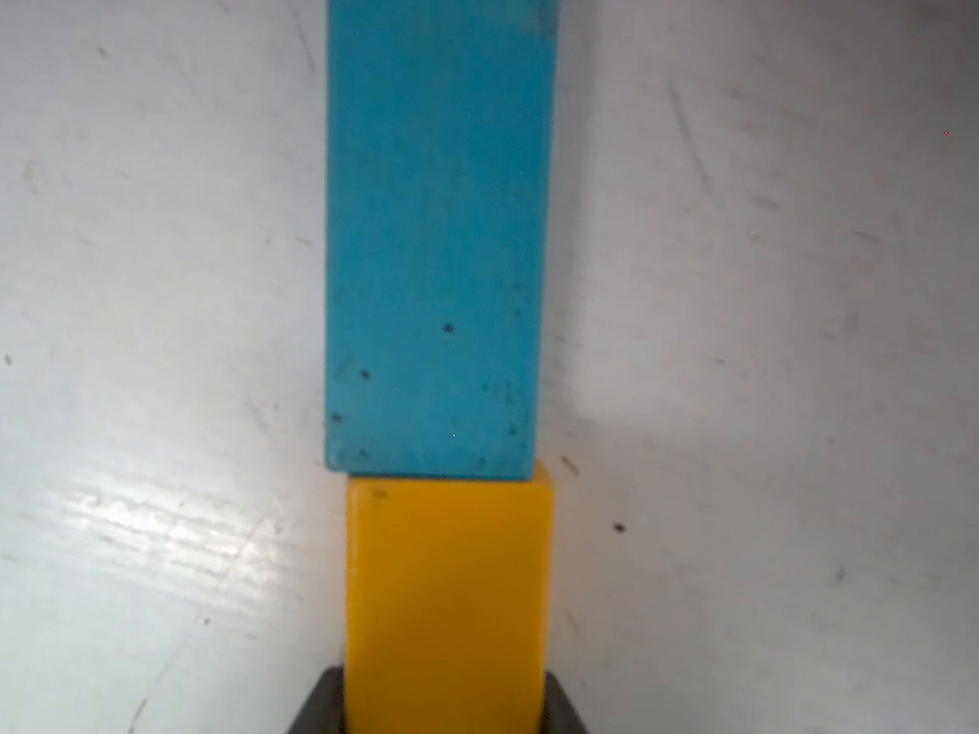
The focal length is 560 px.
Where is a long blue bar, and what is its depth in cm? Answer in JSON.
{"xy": [440, 191], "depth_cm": 7.3}
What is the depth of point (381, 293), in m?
0.075
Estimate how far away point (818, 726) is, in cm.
9.9
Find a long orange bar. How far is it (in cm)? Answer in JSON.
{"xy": [447, 573], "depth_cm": 7.8}
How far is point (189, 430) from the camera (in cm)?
9.1
